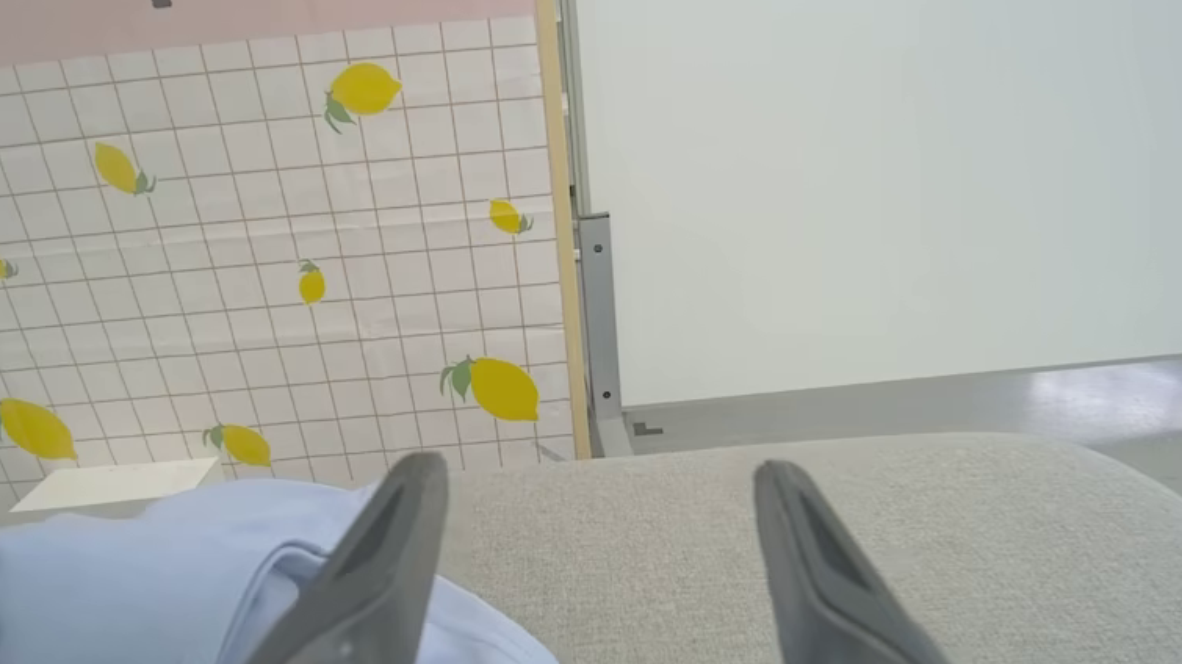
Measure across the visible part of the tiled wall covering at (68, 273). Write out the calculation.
Actual size ~ 48.0 cm
Endpoints: (50, 61), (85, 463)
Apparent size = sqrt((85 - 50)**2 + (463 - 61)**2) = 404 px
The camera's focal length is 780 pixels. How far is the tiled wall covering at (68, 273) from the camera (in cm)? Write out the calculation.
Depth = focal length * actual size / apparent size = 780 * 48.0 / 404 = 92.7 cm
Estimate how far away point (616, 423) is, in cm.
114.9
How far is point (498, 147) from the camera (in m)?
0.847
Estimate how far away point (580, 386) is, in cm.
96.5
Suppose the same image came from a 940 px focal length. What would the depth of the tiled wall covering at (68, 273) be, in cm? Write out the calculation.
Depth = focal length * actual size / apparent size = 940 * 48.0 / 404 = 111.7 cm
